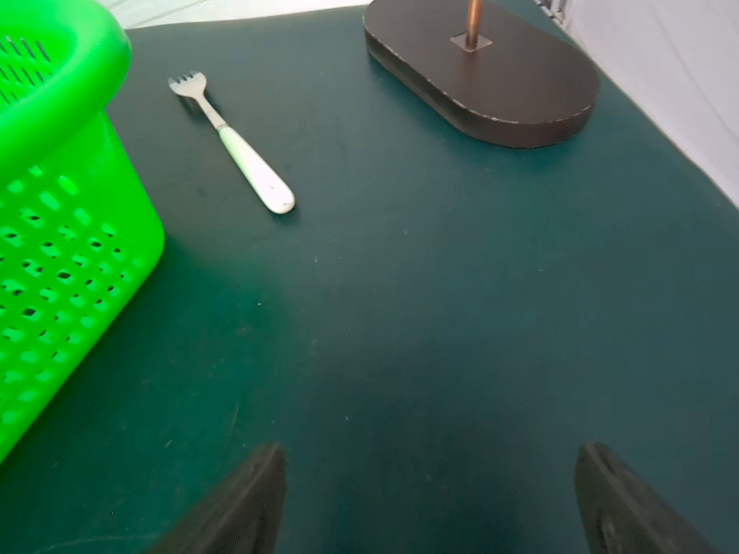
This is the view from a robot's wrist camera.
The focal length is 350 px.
Which one is closer up, point (x=277, y=356) or point (x=612, y=32)?
a) point (x=612, y=32)
b) point (x=277, y=356)
Answer: b)
i need the depth for point (x=622, y=502)
a) 0.070 meters
b) 0.035 meters
Answer: a)
Depth reading at point (x=15, y=420)?
a) 0.064 meters
b) 0.100 meters
c) 0.158 meters
Answer: c)
